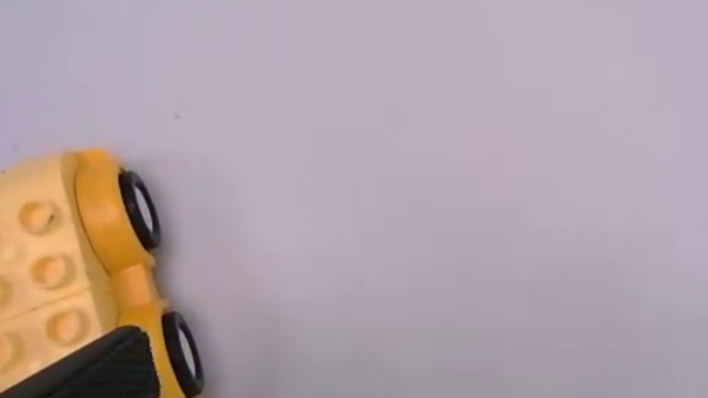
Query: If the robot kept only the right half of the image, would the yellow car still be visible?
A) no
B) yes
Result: A)
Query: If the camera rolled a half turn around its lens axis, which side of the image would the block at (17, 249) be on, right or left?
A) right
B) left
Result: A)
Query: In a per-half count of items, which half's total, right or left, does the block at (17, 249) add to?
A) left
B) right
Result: A)
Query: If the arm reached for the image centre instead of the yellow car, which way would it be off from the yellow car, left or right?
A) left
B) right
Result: B)
